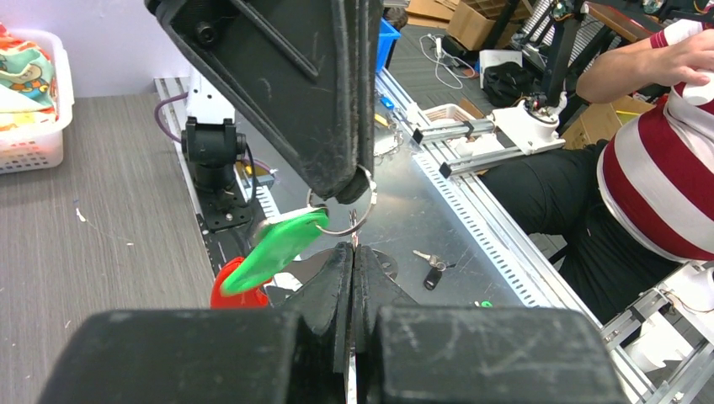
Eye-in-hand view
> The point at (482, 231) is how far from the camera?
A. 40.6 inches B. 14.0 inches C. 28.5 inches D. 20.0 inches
C.
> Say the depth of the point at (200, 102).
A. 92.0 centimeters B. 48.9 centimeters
B.
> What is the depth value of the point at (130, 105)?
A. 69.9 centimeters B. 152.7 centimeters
A.
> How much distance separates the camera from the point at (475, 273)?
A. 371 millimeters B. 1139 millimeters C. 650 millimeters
C.
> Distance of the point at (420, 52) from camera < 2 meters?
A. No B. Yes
A.
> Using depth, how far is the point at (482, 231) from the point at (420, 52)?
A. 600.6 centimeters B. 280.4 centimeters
B.
